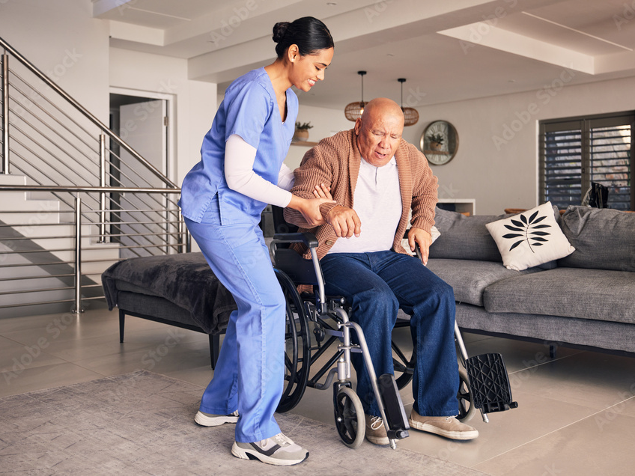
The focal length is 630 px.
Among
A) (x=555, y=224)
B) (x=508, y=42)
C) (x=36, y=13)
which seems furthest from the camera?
(x=508, y=42)

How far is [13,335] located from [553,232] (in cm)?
328

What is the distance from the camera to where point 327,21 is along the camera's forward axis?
18.9ft

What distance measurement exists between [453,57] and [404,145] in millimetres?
5187

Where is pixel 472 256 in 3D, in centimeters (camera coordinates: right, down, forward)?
(91, 11, 371)

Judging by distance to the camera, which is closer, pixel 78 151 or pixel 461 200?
pixel 78 151

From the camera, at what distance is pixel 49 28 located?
18.9ft

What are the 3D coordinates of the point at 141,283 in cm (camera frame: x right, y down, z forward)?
(-94, 24, 340)

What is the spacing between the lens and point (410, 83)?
8.73 m

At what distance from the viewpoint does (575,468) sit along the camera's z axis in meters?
1.80

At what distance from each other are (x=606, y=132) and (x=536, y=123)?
1000 mm

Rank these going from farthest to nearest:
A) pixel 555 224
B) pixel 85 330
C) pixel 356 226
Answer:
pixel 85 330
pixel 555 224
pixel 356 226

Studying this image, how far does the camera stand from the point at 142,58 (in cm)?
680

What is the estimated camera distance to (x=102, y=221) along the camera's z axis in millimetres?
5456

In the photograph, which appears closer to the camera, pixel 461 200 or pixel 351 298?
pixel 351 298

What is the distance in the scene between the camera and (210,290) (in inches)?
117

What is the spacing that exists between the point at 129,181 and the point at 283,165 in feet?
18.2

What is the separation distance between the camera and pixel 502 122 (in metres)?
9.51

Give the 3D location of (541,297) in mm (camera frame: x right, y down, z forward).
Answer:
(995, 264, 2789)

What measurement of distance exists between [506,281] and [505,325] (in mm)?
221

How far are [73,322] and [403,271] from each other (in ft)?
9.98

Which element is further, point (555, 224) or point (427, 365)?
point (555, 224)

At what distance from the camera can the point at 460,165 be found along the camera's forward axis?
399 inches
